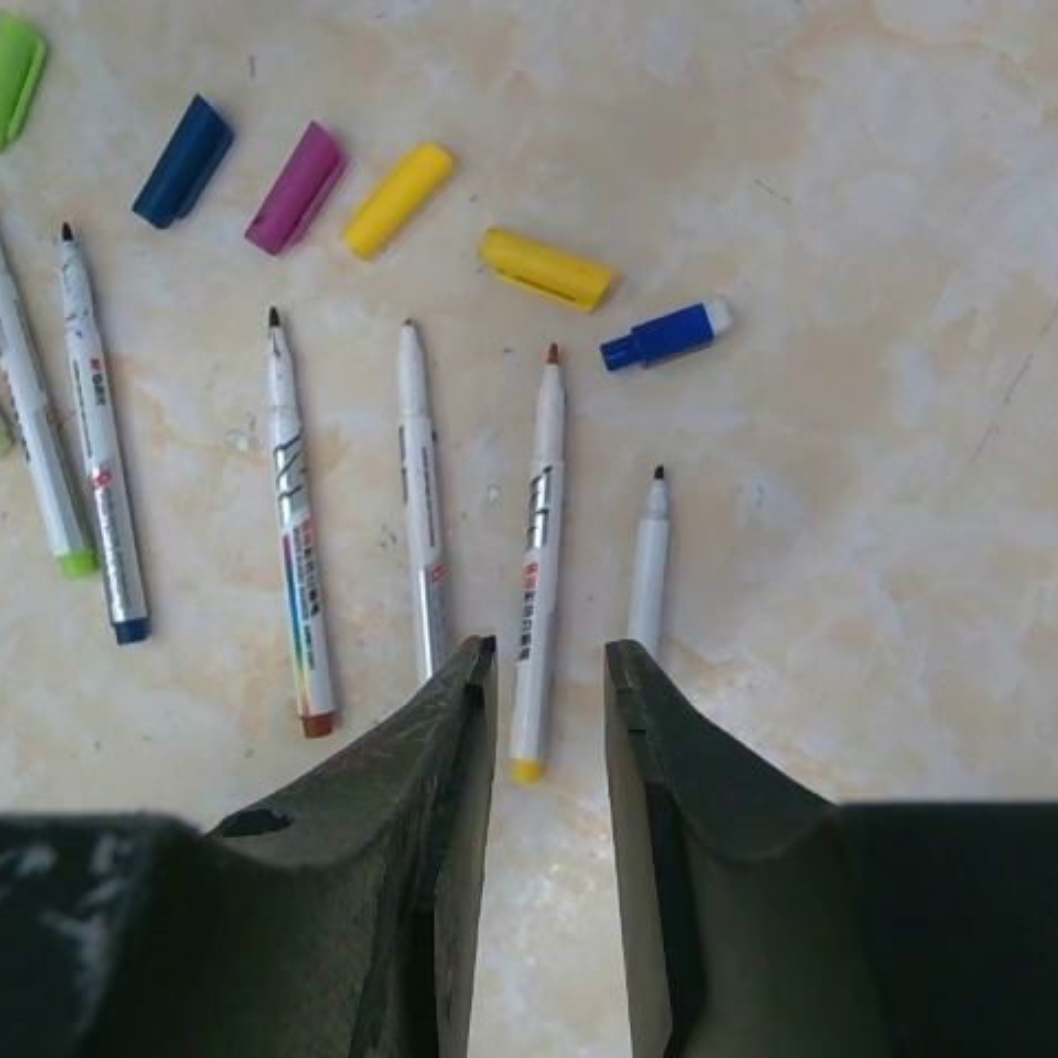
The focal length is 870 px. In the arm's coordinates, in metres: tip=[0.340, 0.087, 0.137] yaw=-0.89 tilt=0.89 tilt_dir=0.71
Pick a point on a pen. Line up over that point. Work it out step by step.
Pen: pixel (547, 472)
Going straight down, the gripper lands at: (569, 608)
Offset right in the image ~ -0.007 m
Offset up in the image ~ 0.042 m
Image right, in the arm's axes = (cos(yaw), sin(yaw)) = (cos(-0.89), sin(-0.89)) = (0.629, -0.777)
Image up, in the arm's axes = (-sin(yaw), cos(yaw)) = (0.777, 0.629)
Move = offset right * image right + offset up * image up = -0.007 * (0.629, -0.777) + 0.042 * (0.777, 0.629) = (0.028, 0.032) m
Target = tip + move = (0.340, 0.087) + (0.028, 0.032) = (0.368, 0.119) m
Distance to move = sqrt(0.028**2 + 0.032**2) = 0.043 m
Lined up before the move (within 0.02 m)? 0.043 >= 0.02, so no
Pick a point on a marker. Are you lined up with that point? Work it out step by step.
Marker: pixel (102, 457)
Going straight down, the gripper lands at: (569, 608)
Offset right in the image ~ -0.148 m
Offset up in the image ~ 0.046 m
Image right, in the arm's axes = (cos(yaw), sin(yaw)) = (cos(-0.89), sin(-0.89)) = (0.629, -0.777)
Image up, in the arm's axes = (-sin(yaw), cos(yaw)) = (0.777, 0.629)
Move = offset right * image right + offset up * image up = -0.148 * (0.629, -0.777) + 0.046 * (0.777, 0.629) = (-0.057, 0.144) m
Target = tip + move = (0.340, 0.087) + (-0.057, 0.144) = (0.283, 0.231) m
Distance to move = sqrt((-0.057)**2 + 0.144**2) = 0.155 m
Lined up (within 0.02 m)? 0.155 >= 0.02, so no
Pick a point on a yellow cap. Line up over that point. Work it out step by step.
Yellow cap: pixel (571, 281)
Going straight down, the gripper lands at: (569, 608)
Offset right in the image ~ 0.000 m
Offset up in the image ~ 0.100 m
Image right, in the arm's axes = (cos(yaw), sin(yaw)) = (cos(-0.89), sin(-0.89)) = (0.629, -0.777)
Image up, in the arm's axes = (-sin(yaw), cos(yaw)) = (0.777, 0.629)
Move = offset right * image right + offset up * image up = 0.000 * (0.629, -0.777) + 0.100 * (0.777, 0.629) = (0.078, 0.063) m
Target = tip + move = (0.340, 0.087) + (0.078, 0.063) = (0.418, 0.150) m
Distance to move = sqrt(0.078**2 + 0.063**2) = 0.100 m
Lined up before the move (within 0.02 m)? 0.100 >= 0.02, so no
